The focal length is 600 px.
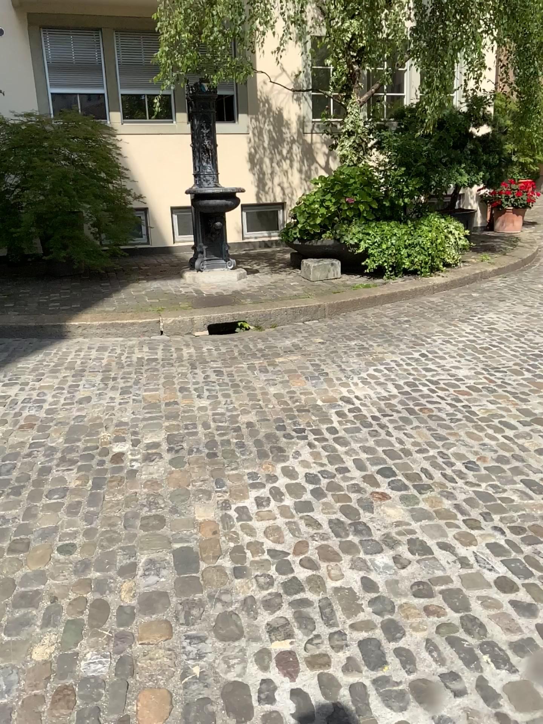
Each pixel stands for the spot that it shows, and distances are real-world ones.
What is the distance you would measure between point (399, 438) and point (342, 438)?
28 cm

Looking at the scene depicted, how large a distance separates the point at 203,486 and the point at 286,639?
97 centimetres

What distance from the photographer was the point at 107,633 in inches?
70.4

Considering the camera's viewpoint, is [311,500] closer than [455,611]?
No

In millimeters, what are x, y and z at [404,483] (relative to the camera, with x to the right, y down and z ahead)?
(571, 536, 2605)

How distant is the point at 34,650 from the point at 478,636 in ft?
4.23

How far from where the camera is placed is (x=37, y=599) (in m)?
1.94

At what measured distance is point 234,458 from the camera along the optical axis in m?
2.89

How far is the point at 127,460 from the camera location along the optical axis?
2.86 m

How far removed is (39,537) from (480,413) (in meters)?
2.34

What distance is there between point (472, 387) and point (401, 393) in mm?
468

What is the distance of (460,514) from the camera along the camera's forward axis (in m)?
2.37

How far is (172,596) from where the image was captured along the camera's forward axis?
194cm

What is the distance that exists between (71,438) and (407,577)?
6.23 ft

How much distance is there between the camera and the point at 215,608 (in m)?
1.89

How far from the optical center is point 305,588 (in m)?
1.97

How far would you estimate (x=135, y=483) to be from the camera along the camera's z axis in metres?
2.66

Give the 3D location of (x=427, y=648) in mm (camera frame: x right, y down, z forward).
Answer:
(444, 827, 1729)

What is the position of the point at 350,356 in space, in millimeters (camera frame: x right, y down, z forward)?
(590, -27, 4547)

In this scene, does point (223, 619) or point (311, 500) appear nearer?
point (223, 619)
